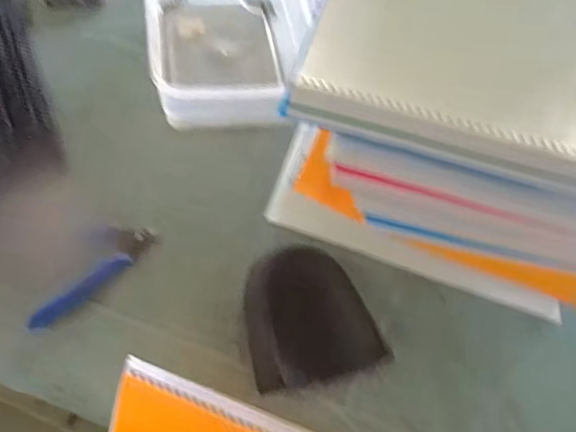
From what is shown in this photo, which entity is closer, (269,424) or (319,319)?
(269,424)

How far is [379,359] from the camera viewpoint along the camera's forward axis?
0.426 m

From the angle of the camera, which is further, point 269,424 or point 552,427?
point 552,427

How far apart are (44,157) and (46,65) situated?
115 mm

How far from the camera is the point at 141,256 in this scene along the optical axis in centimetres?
43.1

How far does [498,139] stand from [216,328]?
24.6 cm

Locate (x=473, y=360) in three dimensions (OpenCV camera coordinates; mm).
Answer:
(136, 107, 435)

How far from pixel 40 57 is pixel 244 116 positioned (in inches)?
8.78

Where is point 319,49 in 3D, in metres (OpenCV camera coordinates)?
(0.021, -0.122, 0.394)

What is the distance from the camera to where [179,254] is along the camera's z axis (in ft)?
1.444

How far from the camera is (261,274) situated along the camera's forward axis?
41.3cm

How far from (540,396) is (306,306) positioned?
0.581 feet

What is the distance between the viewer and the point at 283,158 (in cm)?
50.2

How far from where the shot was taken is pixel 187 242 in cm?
44.6

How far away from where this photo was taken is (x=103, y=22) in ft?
1.828

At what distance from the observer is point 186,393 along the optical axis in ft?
1.132

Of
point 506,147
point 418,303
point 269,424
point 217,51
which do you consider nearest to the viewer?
point 269,424

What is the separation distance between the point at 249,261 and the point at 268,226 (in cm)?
3.6

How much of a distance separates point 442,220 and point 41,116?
0.361 m

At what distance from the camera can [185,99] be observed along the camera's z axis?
475 millimetres

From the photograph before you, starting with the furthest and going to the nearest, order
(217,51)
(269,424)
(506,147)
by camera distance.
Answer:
(217,51)
(506,147)
(269,424)

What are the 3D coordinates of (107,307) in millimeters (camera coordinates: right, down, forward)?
(-141, 71, 404)

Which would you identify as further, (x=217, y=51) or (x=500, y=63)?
(x=217, y=51)
